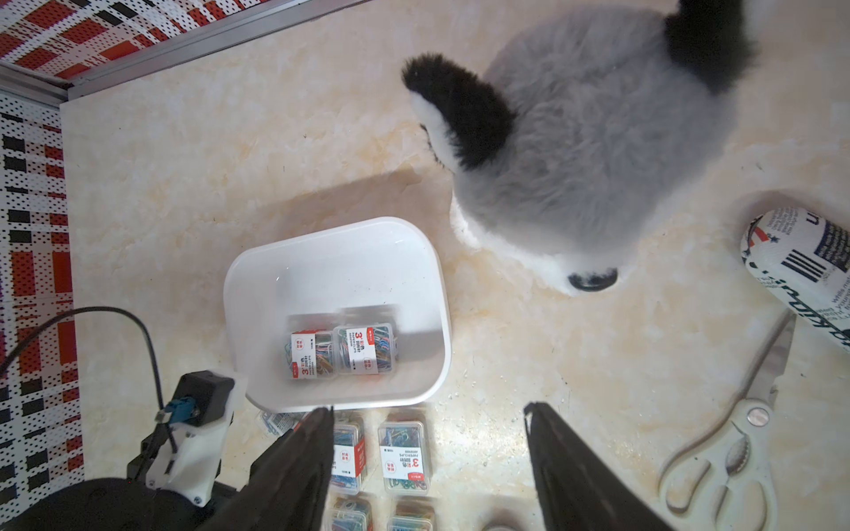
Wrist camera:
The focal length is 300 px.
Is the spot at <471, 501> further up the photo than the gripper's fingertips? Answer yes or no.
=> No.
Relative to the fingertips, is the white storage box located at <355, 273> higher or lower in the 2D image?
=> Higher.
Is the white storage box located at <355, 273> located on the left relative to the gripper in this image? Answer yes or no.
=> Yes.
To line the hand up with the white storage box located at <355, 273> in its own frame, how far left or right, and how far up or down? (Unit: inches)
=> left by 3.5 and down by 3.3
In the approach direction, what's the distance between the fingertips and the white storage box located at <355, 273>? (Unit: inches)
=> 9.7
